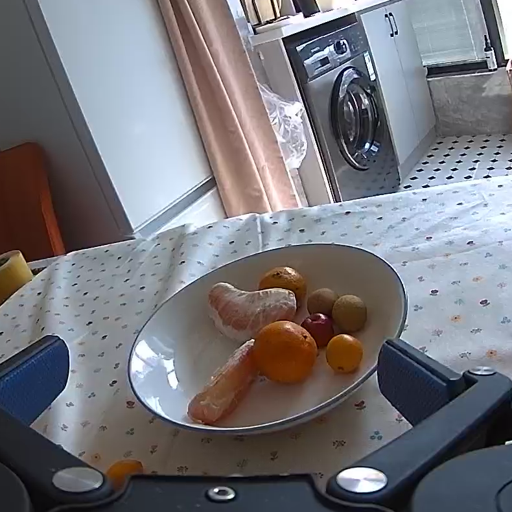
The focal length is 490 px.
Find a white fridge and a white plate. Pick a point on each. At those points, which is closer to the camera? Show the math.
White fridge: at (57, 23), depth ≈ 102.7 cm
White plate: at (179, 347), depth ≈ 38.1 cm
Comparison: 38.1 < 102.7
Closer: white plate
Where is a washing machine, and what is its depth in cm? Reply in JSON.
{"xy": [330, 58], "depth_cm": 181.8}
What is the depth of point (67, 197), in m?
1.279
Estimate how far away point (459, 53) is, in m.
2.471
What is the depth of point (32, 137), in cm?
127.0
